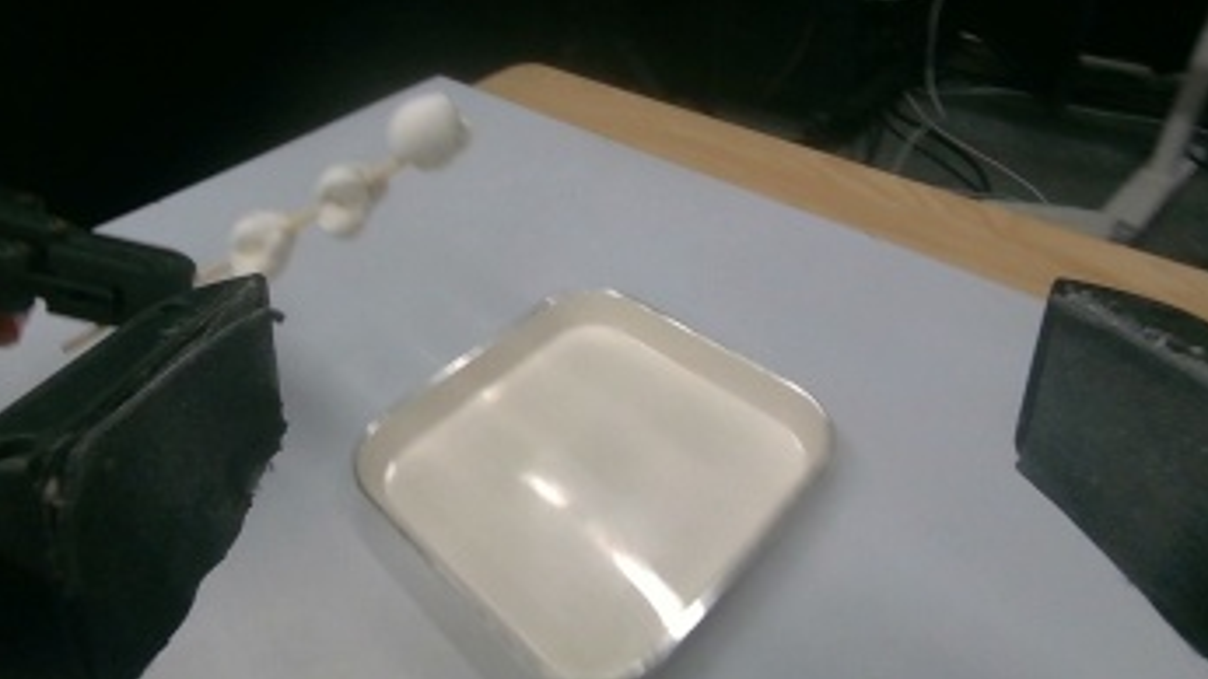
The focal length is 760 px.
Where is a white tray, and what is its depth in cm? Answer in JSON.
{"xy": [589, 470], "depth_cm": 30.7}
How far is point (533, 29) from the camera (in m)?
1.418
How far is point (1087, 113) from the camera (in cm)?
168.9
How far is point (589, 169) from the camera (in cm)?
50.5
